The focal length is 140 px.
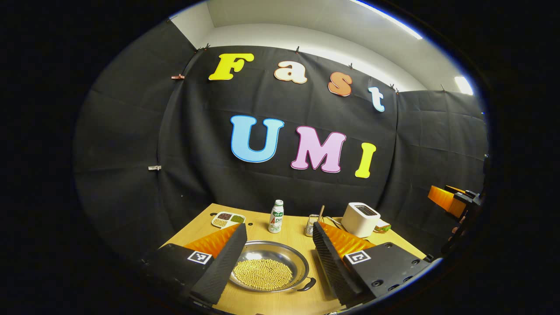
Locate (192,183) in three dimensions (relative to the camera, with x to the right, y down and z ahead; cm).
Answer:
(-59.0, 17.8, 80.2)

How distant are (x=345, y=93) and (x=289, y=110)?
1.628 feet

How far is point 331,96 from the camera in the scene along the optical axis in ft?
2.884

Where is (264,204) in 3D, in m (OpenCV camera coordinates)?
(-0.105, 0.343, 0.897)

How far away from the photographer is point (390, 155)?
946mm

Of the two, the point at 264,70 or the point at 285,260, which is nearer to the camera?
the point at 285,260

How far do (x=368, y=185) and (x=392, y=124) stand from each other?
676mm

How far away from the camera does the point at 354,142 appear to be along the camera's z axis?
0.912 metres

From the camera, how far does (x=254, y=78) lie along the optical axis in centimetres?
81.8

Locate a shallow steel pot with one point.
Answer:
(267, 267)

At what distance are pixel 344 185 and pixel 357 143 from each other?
36.5 centimetres

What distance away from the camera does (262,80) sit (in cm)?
82.6

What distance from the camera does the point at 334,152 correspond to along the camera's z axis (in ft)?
2.988

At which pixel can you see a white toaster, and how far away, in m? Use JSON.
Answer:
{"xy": [360, 218], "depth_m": 0.550}

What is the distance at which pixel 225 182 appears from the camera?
843mm

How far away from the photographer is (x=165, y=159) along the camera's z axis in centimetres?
74.8

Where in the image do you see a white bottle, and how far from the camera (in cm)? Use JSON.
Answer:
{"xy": [276, 216], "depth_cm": 60.6}

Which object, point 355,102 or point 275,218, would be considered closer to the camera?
point 275,218

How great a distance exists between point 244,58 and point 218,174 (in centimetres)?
99.4

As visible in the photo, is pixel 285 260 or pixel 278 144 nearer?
pixel 285 260
